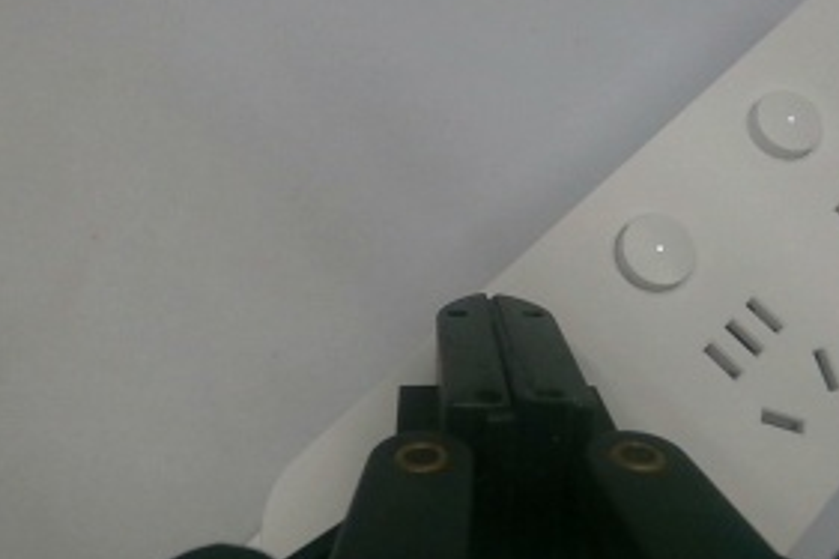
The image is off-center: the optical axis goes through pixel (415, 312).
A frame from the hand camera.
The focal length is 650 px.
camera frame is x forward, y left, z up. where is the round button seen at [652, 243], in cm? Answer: (11.8, -4.3, 1.3)
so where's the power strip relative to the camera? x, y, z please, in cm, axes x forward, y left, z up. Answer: (11.9, -6.6, 0.7)
